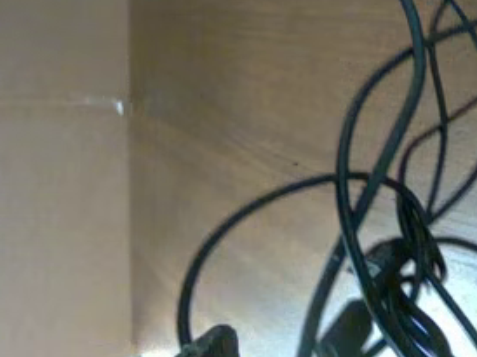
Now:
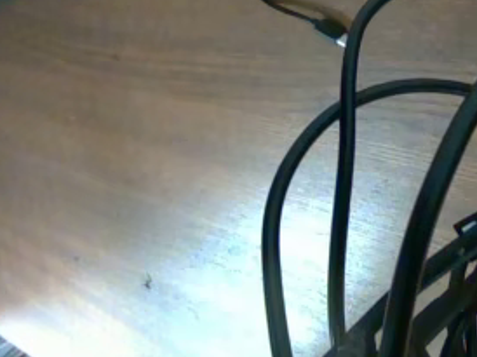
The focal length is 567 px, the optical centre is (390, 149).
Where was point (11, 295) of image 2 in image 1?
[168, 340]
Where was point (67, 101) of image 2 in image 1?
[245, 189]
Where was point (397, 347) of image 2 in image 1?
on the gripper
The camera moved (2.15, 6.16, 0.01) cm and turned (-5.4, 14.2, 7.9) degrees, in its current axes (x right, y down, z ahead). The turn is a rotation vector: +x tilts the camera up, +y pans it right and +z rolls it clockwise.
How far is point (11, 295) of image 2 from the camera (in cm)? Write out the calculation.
In image 1: (168, 340)
Lens distortion: too large to triangulate
Depth ≈ 69.1 cm
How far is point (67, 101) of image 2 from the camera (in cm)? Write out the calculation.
In image 1: (245, 189)
Lens distortion: small
With the camera's turn undone = (245, 189) rotated by (5.4, -14.2, -7.9) degrees = (87, 169)
Shift in y = 169 - 101 = 68 px
Pixels from centre = 169 - 149 = 20 px
Depth = (focal length × move down - pixels from centre × move ahead) / shift = (567 × 6.16 - 20 × 0.01) / 68 = (3492.72 - 0.2) / 68 = 3492.52 / 68 = 51.4 cm
